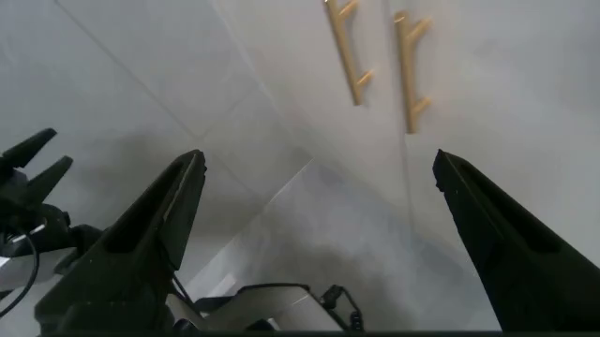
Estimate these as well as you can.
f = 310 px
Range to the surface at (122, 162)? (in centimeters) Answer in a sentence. The surface at (122, 162) is at a depth of 65 cm.
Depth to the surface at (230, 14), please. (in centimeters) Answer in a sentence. From the viewpoint of this photo, the surface at (230, 14) is 55 cm away.
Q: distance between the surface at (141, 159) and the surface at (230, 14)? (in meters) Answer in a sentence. The 3D distance between the surface at (141, 159) and the surface at (230, 14) comes to 0.36 m.
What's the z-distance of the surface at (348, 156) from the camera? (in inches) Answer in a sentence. From the viewpoint of this photo, the surface at (348, 156) is 27 in away.
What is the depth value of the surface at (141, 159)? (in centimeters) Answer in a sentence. Relative to the camera, the surface at (141, 159) sits at a depth of 68 cm.
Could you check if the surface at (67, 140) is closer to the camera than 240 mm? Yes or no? No.
